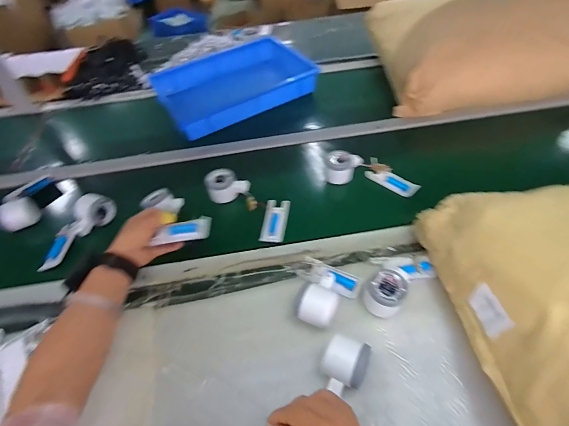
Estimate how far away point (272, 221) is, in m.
0.651
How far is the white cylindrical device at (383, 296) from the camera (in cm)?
51.1
